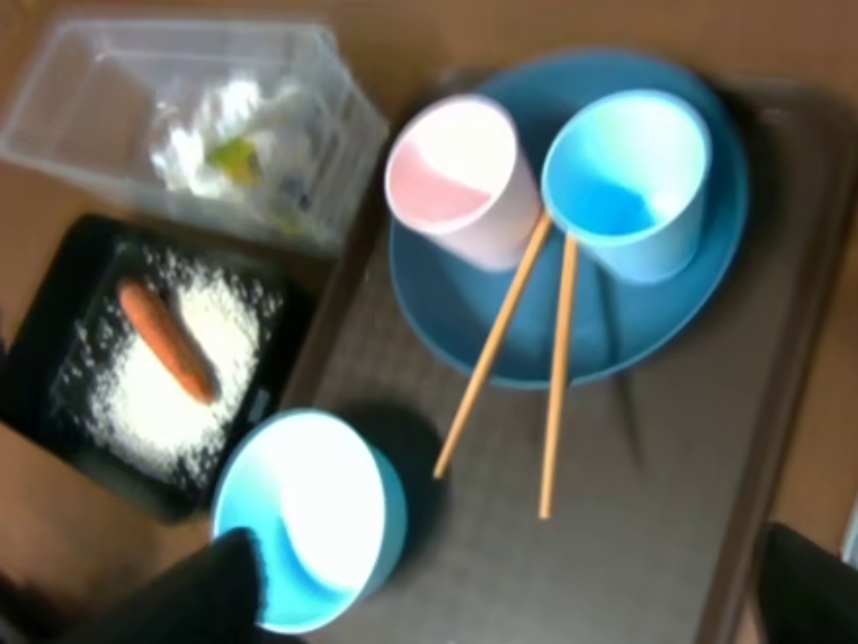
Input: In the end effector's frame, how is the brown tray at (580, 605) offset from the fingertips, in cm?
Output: right 4.4cm, down 18.8cm, forward 17.2cm
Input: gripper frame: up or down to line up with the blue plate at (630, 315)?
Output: down
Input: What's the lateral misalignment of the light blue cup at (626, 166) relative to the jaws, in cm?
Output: right 6.7cm
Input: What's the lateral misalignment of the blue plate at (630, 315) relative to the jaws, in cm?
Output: right 7.5cm
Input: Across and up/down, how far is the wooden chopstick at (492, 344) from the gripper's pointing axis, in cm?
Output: left 0.2cm, down 6.5cm
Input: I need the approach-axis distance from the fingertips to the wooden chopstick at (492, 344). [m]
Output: 0.231m
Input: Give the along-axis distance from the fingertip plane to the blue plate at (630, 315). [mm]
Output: 259mm
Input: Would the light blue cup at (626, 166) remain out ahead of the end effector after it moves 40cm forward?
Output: no
